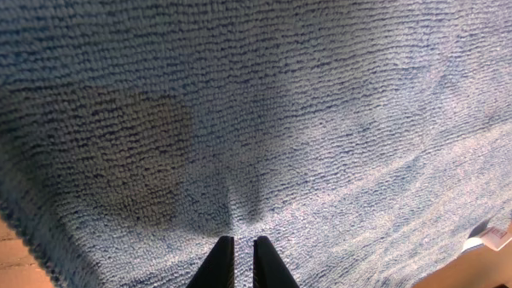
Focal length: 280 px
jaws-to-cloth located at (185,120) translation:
Left: 14 millimetres / up: 47 millimetres / back: 1 millimetre.
